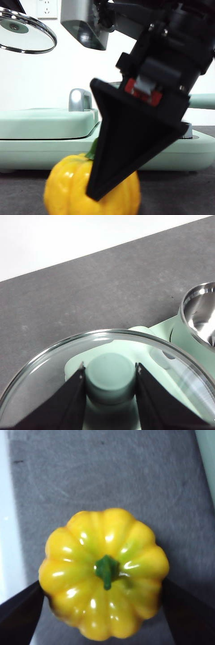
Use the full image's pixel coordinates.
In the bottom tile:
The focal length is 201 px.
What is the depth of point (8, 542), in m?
0.167
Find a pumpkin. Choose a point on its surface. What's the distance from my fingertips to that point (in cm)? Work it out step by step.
Where the fingertips would meet: at (103, 585), depth: about 12.3 cm
Pumpkin: at (103, 572), depth: about 9.5 cm
Ahead = object depth - fingertip depth = 9.5 - 12.3 = -2.8 cm
Right of the fingertips: about 0.0 cm
Down from the fingertips: about -1.3 cm
Total distance = sqrt(ahead^2 + right^2 + down^2) = sqrt((-2.8)^2 + 0.0^2 + (-1.3)^2) = 3.1 cm
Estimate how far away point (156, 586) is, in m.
0.103
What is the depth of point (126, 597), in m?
0.099
